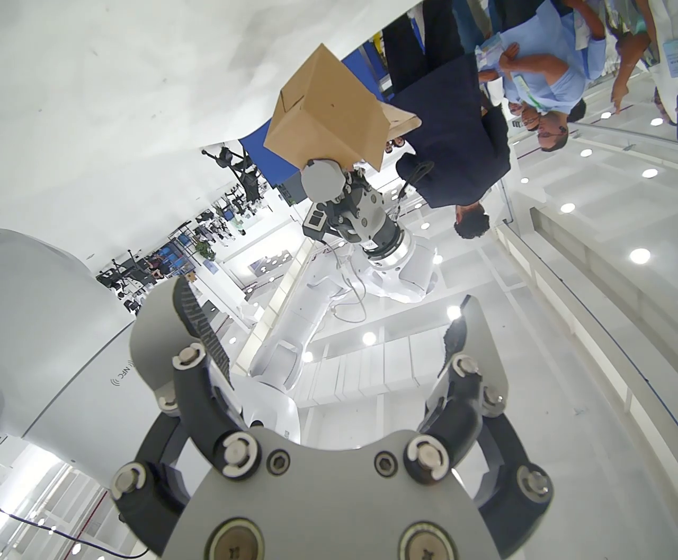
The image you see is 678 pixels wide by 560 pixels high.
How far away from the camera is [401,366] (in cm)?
556.0

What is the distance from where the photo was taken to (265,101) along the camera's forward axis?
1.385 ft

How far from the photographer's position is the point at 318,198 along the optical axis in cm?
30.1

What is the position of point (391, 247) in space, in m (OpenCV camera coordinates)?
(0.087, -0.056, 0.361)

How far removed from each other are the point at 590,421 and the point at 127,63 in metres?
5.92

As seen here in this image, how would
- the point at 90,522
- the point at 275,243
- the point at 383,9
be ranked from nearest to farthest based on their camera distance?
1. the point at 383,9
2. the point at 90,522
3. the point at 275,243

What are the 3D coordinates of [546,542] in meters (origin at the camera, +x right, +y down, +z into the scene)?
(3.097, 3.653, 3.119)

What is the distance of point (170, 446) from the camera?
0.08 metres

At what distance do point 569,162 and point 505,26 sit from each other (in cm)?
530.1

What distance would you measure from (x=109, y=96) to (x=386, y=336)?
6555mm

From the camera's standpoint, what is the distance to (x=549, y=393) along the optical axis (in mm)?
4087

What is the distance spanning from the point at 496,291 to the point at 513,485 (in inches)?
255.86

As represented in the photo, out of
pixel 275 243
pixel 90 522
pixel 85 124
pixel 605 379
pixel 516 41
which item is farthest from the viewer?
pixel 275 243

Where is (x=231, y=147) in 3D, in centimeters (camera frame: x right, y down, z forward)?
(-130.3, -184.7, 329.2)

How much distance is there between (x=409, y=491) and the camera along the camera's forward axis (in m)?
0.05

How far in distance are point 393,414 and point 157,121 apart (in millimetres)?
5521

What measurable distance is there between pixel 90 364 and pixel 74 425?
7.9 cm

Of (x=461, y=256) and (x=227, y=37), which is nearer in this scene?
(x=227, y=37)

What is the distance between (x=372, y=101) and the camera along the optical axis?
26.3 centimetres

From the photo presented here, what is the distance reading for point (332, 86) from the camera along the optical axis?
0.23 m

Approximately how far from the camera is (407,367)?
5456mm

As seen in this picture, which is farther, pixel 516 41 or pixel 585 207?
pixel 585 207

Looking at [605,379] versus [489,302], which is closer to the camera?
[605,379]
